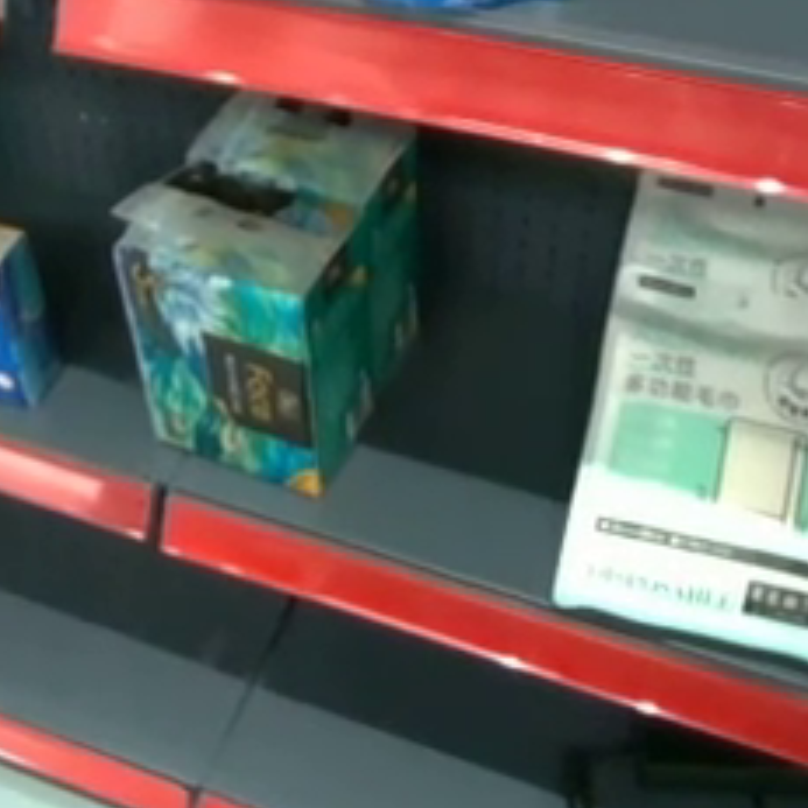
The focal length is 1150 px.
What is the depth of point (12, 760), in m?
1.006
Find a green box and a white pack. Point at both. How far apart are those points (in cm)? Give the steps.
Green box: pixel (260, 274), depth ≈ 65.7 cm
White pack: pixel (729, 386), depth ≈ 71.6 cm
Offset across the image ≈ 29.5 cm
Depth offset = 71.6 - 65.7 = 5.9 cm
Distance = sqrt(offset across the image^2 + depth offset^2) = sqrt(29.5^2 + 5.9^2) = 30.1 cm
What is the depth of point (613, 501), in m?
0.702
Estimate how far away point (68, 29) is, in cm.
51.9
